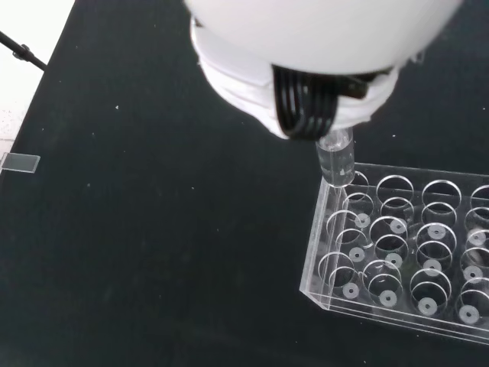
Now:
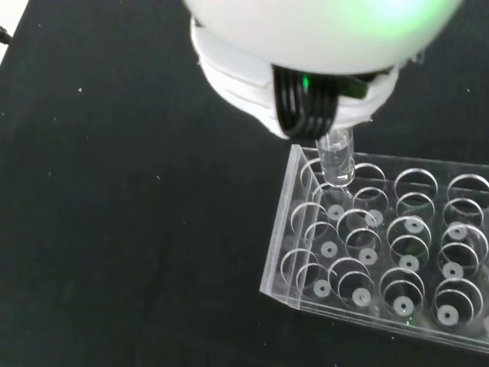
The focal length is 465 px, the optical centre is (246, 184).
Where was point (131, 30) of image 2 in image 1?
[164, 50]
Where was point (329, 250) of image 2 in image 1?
[357, 255]
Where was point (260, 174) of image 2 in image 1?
[289, 184]
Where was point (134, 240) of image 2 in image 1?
[171, 246]
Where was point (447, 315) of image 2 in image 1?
[468, 314]
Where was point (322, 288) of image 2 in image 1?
[351, 290]
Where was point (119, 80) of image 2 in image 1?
[154, 97]
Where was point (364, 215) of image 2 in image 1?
[390, 222]
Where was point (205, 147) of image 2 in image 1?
[236, 159]
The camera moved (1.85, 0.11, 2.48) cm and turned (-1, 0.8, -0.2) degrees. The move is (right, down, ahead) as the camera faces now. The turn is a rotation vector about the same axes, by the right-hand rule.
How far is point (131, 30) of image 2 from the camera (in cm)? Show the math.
Same point in image 1: (164, 50)
Lens distortion: small
Corrected for the turn = (164, 50) rotated by (1, -0.8, 0.2) degrees = (157, 41)
Parallax in x = 157 − 131 = 26 px
Pixels from centre = 157 − 246 = -89 px
Depth = (focal length × move right − pixels from centre × move ahead) ÷ parallax = (465 × 1.85 − (-89) × 2.48) ÷ 26 = (860.25 − (-220.72)) ÷ 26 = 1080.97 ÷ 26 = 41.6 cm
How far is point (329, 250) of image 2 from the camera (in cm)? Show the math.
Same point in image 1: (357, 255)
Lens distortion: small
Corrected for the turn = (357, 255) rotated by (1, -0.8, 0.2) degrees = (350, 247)
Parallax in x = 350 − 329 = 21 px
Pixels from centre = 350 − 246 = 104 px
Depth = (focal length × move right − pixels from centre × move ahead) ÷ parallax = (465 × 1.85 − 104 × 2.48) ÷ 21 = (860.25 − 257.92) ÷ 21 = 602.33 ÷ 21 = 28.7 cm
